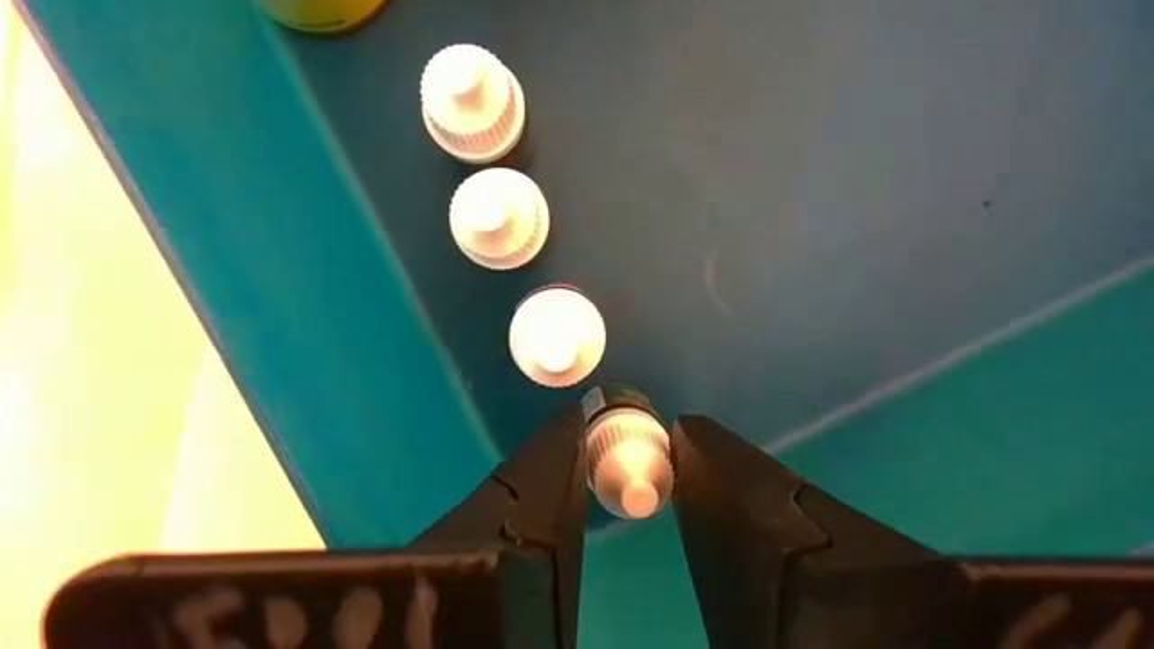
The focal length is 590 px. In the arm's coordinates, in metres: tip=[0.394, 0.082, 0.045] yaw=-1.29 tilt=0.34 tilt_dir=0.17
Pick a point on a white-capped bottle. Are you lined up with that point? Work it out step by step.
White-capped bottle: pixel (630, 457)
Going straight down, the gripper lands at: (635, 431)
Offset right in the image: about -0.002 m
Offset up in the image: about -0.001 m
Image right, in the arm's axes = (cos(yaw), sin(yaw)) = (cos(-1.29), sin(-1.29)) = (0.277, -0.961)
Image up, in the arm's axes = (-sin(yaw), cos(yaw)) = (0.961, 0.277)
Move = offset right * image right + offset up * image up = -0.002 * (0.277, -0.961) + (-0.001) * (0.961, 0.277) = (-0.002, 0.002) m
Goal = tip + move = (0.394, 0.082) + (-0.002, 0.002) = (0.392, 0.084) m
Length of the move = sqrt((-0.002)^2 + 0.002^2) = 0.003 m
Lined up (within 0.02 m)? 0.003 < 0.02, so yes
